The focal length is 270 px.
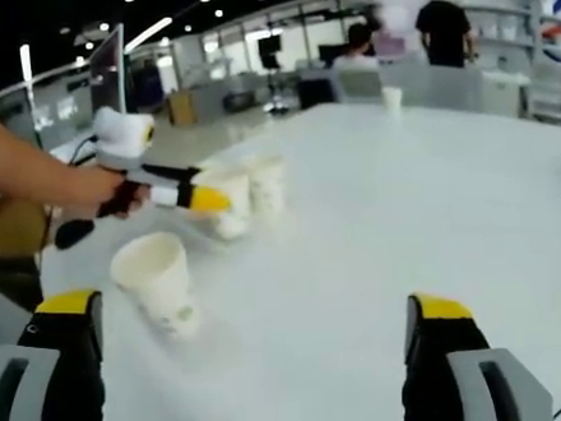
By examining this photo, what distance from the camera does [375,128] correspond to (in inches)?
29.28

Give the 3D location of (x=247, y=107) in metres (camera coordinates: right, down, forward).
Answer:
(-0.683, -2.219, 5.528)

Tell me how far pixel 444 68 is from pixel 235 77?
5300mm

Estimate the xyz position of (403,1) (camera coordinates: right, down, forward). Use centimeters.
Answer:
(227.7, -345.8, 327.0)

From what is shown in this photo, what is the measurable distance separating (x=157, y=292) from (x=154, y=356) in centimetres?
8.6

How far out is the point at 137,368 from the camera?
0.679 ft

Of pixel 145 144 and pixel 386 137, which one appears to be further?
pixel 386 137

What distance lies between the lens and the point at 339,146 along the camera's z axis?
654 millimetres

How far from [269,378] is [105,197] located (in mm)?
276

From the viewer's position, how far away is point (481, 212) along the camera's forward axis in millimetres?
330

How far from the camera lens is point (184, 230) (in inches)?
16.65

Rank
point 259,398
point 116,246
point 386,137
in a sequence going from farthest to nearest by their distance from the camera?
point 386,137, point 116,246, point 259,398

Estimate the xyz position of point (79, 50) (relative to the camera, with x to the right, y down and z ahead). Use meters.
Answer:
(-4.259, -3.328, 3.807)

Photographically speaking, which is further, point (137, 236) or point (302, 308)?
point (137, 236)

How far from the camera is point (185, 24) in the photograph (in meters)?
4.56

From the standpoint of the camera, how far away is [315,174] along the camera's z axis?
53.2 centimetres

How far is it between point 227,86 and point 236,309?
5704mm

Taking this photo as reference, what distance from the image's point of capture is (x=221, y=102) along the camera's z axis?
5.14 meters

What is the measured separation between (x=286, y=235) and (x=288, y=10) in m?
6.10

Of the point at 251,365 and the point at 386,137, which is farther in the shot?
the point at 386,137

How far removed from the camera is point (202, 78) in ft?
16.90

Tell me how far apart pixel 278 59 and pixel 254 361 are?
479.4 cm

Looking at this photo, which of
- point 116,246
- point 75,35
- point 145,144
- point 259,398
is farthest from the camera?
point 75,35
